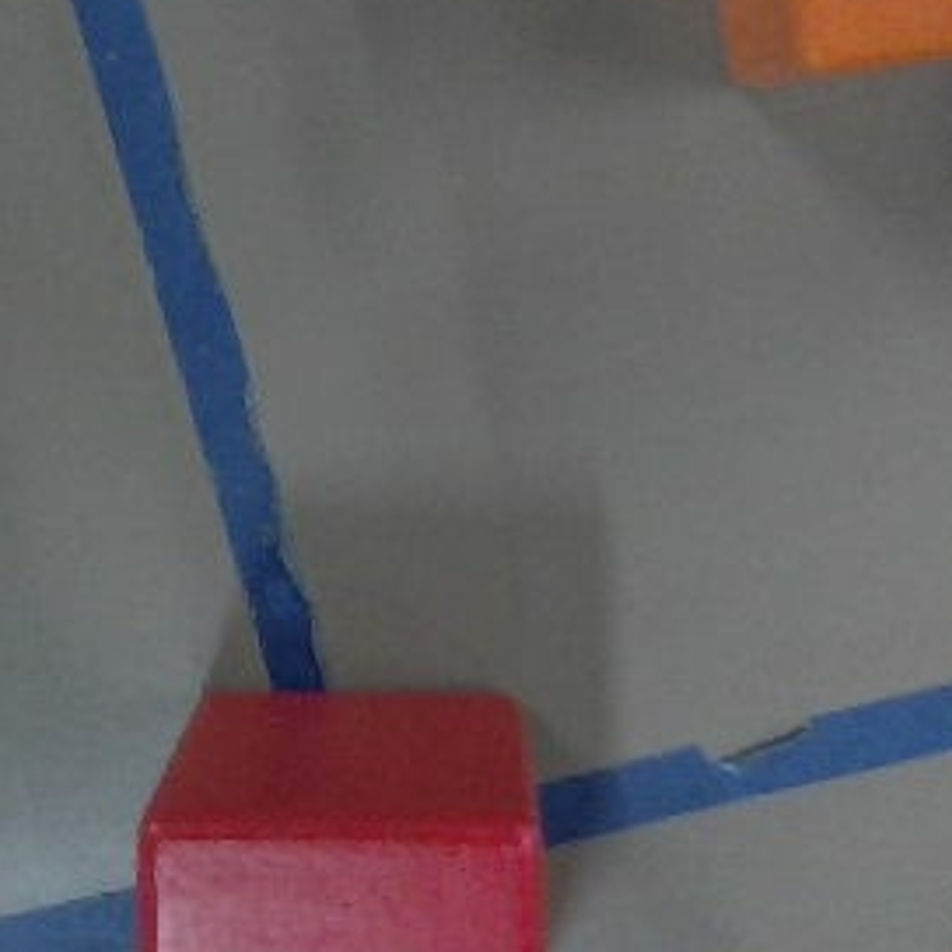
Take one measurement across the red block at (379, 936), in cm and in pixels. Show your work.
Real size ~ 4.9 cm
Edges: (141, 936), (544, 936)
Size in the image = 544 - 141 = 403 px
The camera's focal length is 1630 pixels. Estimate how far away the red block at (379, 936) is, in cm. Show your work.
Distance = focal length * real size / size in the image = 1630 * 4.9 / 403 = 19.8 cm
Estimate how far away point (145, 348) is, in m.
0.239
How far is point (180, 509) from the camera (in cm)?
24.2
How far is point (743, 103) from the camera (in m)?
0.229
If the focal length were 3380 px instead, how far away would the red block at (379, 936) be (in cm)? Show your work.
Distance = focal length * real size / size in the image = 3380 * 4.9 / 403 = 41.1 cm
